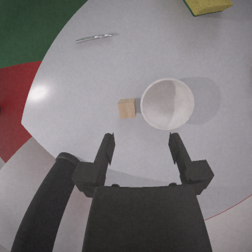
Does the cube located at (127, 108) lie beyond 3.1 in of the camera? Yes
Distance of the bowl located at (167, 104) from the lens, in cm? 20.0 cm
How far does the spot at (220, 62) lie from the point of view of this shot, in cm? 14.7 cm
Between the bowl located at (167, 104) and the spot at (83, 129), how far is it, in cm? 18.1 cm
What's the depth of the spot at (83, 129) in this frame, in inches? 10.1 in
